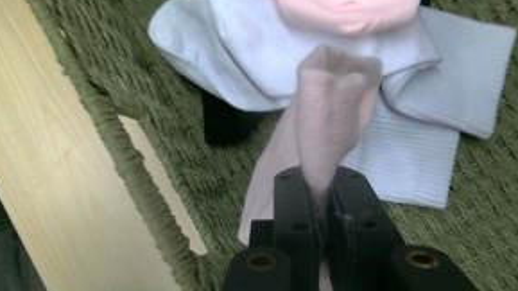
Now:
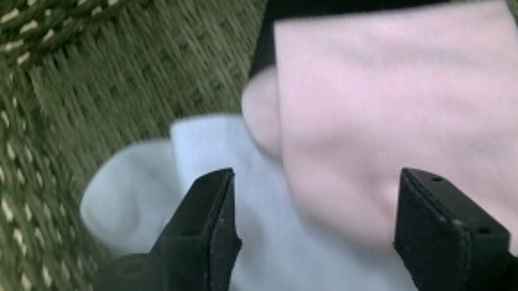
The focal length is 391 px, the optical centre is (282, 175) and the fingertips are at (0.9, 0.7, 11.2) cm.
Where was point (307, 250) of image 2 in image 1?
[289, 46]
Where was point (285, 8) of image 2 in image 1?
out of view
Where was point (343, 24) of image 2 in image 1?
out of view
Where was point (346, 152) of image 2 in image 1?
out of view
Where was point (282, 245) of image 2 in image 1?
[274, 43]
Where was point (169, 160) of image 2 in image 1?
[202, 0]
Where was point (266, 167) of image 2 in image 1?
out of view
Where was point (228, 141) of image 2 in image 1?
out of view
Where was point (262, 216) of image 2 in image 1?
[261, 26]
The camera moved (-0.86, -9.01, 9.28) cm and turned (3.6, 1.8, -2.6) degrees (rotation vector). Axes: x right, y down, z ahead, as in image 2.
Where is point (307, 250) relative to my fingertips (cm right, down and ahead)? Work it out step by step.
Same point in image 1: (289, 46)
Lens distortion: small
With the camera's turn undone = (289, 46) rotated by (-3.6, -1.8, 2.6) degrees = (282, 73)
Shift in y = 73 - 250 = -177 px
Pixels from centre = 73 - 175 = -102 px
Depth = (focal length × move down - pixels from centre × move ahead) / shift = (391 × (-9.01) - (-102) × 9.28) / (-177) = (-3522.91 - (-946.56)) / (-177) = -2576.35 / (-177) = 14.6 cm
Right of the camera = (x - centre x) × depth / focal length = (307 - 282) × 14.6 / 391 = 0.9 cm
Down from the camera = (y - centre y) × depth / focal length = (250 - 175) × 14.6 / 391 = 2.8 cm
Offset = (right, down, depth) - fingertips = (0.9, 2.8, 14.6) - (0.9, 0.7, 11.2) = (0.0, 2.1, 3.4) cm
Between the fingers? no
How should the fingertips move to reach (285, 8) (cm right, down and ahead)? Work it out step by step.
Same point in image 1: out of view, so can't triangulate
Depth ≈ 17.7 cm
Right of the camera = (x - centre x) × depth / focal length = (285 - 282) × 17.7 / 391 = 0.1 cm
Down from the camera = (y - centre y) × depth / focal length = (8 - 175) × 17.7 / 391 = -7.6 cm
Offset = (right, down, depth) - fingertips = (0.1, -7.6, 17.7) - (0.9, 0.7, 11.2) = (-0.8, -8.3, 6.5) cm
Between the fingers? no
